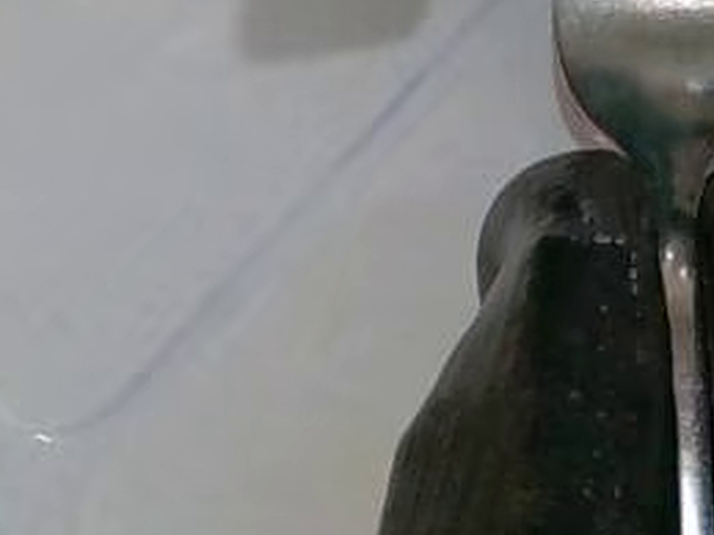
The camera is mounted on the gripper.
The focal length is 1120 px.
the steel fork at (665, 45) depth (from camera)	11.2cm
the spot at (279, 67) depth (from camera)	12.9cm
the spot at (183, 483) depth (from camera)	10.7cm
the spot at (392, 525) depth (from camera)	6.8cm
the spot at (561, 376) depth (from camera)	7.0cm
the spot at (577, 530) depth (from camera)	6.1cm
